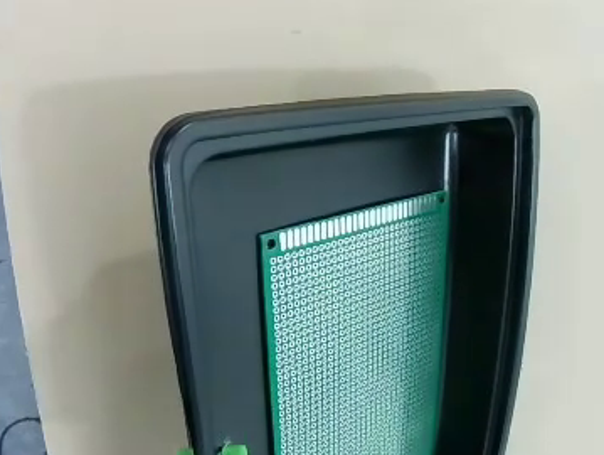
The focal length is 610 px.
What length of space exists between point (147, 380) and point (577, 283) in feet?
0.721

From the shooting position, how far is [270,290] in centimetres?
16.0

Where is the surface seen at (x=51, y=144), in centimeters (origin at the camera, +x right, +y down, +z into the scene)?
(-7.2, -2.6, 16.6)

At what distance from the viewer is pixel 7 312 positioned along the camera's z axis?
96.6 centimetres

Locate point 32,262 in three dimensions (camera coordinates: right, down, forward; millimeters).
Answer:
(-81, 9, 170)

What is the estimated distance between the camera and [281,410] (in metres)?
0.173

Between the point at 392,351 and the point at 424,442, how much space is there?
0.172 feet

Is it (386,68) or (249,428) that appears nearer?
(249,428)

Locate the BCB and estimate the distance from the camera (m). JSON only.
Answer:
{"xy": [357, 366], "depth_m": 0.189}

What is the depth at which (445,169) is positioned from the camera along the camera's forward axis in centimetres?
19.4

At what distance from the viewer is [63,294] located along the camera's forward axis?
6.95 inches

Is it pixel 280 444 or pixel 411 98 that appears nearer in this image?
pixel 411 98

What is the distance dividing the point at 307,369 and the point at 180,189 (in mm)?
83

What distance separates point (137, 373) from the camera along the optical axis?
0.636 feet

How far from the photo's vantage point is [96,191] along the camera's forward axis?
17.5cm

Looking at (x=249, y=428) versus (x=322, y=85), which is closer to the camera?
(x=249, y=428)

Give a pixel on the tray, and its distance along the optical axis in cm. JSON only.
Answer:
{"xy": [182, 299], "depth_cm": 11.7}

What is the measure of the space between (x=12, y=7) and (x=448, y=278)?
0.163 metres

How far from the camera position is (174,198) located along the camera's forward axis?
4.39 inches
